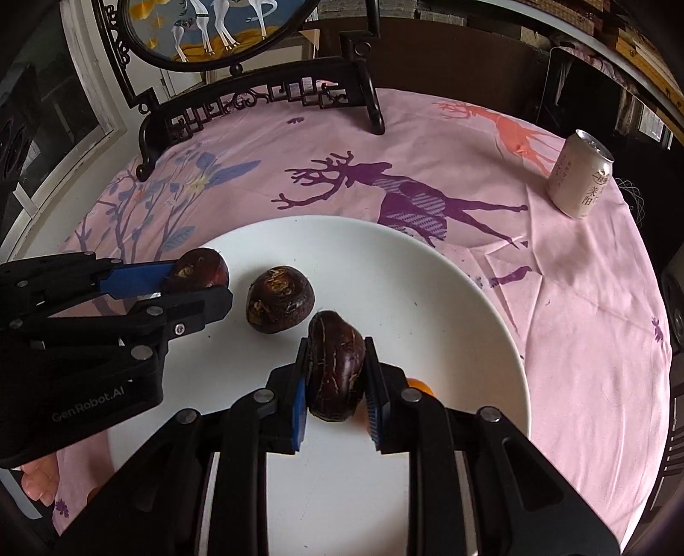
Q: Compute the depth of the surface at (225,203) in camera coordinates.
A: approx. 23.7 cm
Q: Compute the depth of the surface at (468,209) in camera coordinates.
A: approx. 20.7 cm
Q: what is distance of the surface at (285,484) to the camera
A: approx. 11.2 cm
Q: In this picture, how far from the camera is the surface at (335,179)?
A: approx. 23.9 cm
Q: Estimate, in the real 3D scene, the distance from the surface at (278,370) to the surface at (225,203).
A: approx. 20.1 cm
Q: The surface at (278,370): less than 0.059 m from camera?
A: no
